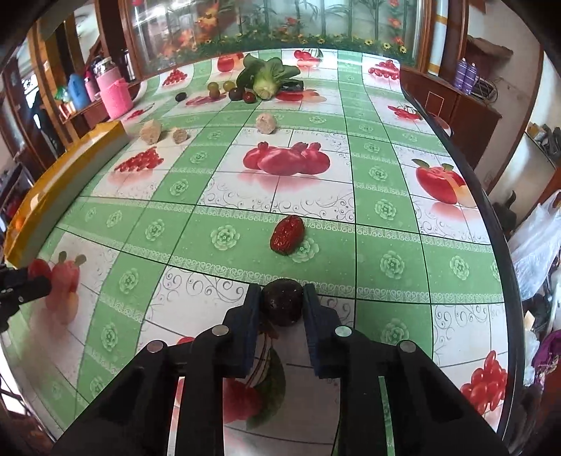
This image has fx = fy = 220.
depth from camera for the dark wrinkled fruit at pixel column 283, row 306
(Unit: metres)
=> 0.110 metres
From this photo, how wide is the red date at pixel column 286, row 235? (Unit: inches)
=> 0.8 inches
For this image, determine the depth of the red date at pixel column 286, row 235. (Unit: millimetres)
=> 143 millimetres
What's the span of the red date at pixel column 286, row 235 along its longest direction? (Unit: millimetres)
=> 30 millimetres
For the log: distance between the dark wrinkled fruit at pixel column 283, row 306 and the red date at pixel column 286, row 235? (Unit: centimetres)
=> 5.0 centimetres
